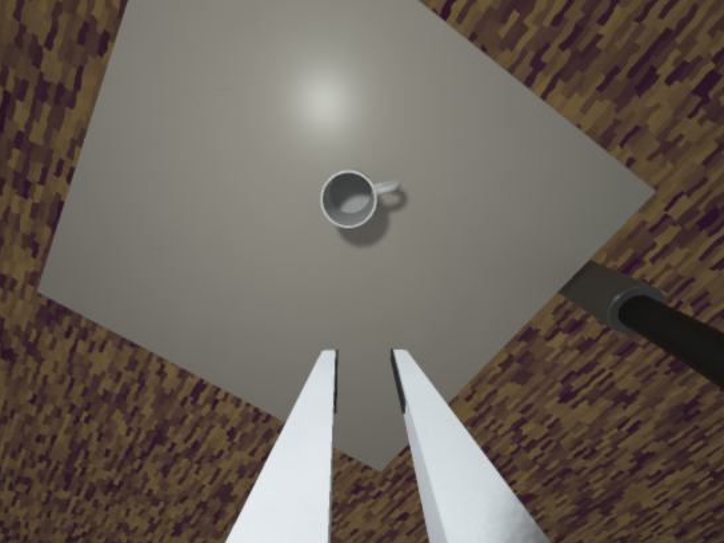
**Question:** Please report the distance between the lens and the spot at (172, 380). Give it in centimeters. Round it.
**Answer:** 162 cm

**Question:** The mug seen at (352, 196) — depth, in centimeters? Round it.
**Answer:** 51 cm

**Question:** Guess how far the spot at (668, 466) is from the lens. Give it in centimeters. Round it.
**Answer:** 182 cm

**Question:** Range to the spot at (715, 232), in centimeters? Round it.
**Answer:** 140 cm

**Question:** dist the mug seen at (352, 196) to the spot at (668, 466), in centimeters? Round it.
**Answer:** 241 cm

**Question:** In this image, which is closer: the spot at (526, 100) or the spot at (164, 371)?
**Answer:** The spot at (526, 100)

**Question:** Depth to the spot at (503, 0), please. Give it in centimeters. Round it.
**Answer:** 113 cm

